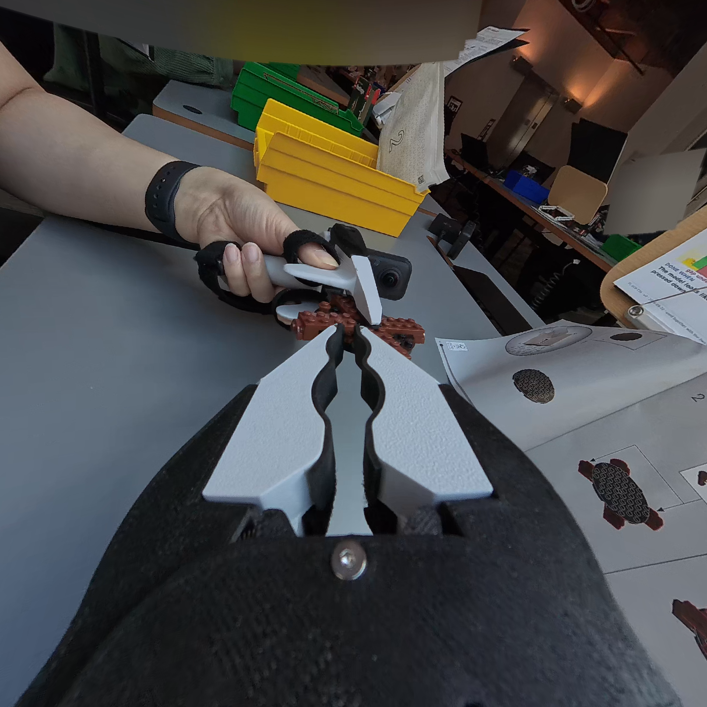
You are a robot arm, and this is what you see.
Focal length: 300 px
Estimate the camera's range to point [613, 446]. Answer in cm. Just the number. 24.9
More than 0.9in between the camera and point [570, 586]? yes
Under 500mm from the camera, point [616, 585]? yes
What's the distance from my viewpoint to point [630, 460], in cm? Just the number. 23.8
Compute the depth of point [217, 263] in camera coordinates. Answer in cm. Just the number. 22.1
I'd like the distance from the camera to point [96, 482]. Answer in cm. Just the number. 16.7
